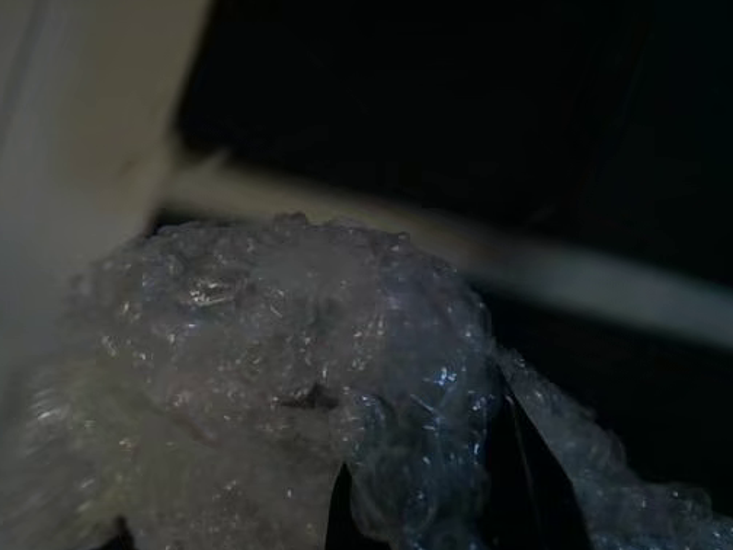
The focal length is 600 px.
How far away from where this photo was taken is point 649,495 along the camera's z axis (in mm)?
118

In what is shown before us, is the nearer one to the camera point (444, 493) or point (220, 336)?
point (444, 493)

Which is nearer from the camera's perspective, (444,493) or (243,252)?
(444,493)

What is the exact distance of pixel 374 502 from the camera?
0.073m

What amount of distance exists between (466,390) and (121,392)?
0.247ft

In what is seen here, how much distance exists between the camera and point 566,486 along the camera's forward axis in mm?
73

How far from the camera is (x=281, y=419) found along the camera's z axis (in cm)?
10.4

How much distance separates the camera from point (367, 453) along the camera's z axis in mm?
75

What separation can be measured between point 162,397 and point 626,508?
0.302ft

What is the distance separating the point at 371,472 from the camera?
74 mm

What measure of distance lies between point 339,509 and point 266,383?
0.035 metres

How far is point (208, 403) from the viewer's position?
0.111 m

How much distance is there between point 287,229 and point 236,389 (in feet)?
0.113

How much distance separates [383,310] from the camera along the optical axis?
93 millimetres

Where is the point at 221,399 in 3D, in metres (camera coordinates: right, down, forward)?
(-0.026, 0.023, 0.110)

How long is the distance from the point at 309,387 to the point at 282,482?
2.0 cm

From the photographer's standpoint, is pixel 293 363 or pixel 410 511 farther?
pixel 293 363

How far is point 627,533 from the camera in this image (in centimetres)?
11.0

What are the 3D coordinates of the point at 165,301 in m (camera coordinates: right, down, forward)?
(-0.040, 0.005, 0.119)

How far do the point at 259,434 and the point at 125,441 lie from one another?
35mm

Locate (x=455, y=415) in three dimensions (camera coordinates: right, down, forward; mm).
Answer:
(12, 19, 81)
